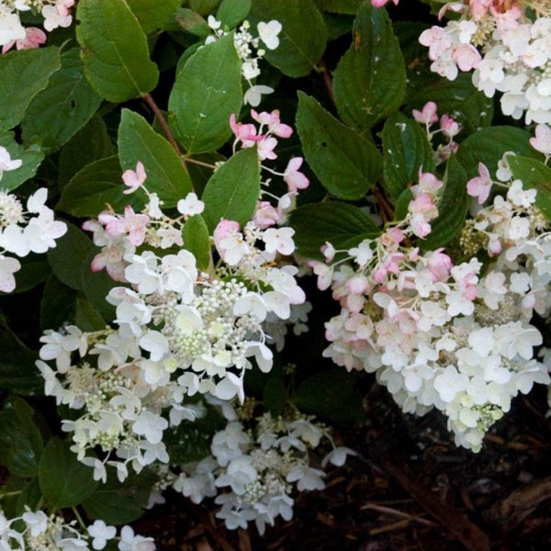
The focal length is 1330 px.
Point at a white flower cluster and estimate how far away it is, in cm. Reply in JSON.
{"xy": [167, 328], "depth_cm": 74.0}
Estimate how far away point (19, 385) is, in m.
0.988
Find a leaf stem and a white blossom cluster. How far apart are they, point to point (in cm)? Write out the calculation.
Leaf stem: at (162, 122), depth: about 83.6 cm
White blossom cluster: at (258, 467), depth: about 104.8 cm
Offset in the image plane: about 25.3 cm
Depth offset = 104.8 - 83.6 = 21.2 cm
Total distance = sqrt(offset in the image plane^2 + depth offset^2) = sqrt(25.3^2 + 21.2^2) = 33.0 cm
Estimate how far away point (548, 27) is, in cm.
79.1
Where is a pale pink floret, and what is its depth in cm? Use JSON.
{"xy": [127, 226], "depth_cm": 76.4}
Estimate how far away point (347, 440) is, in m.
1.192
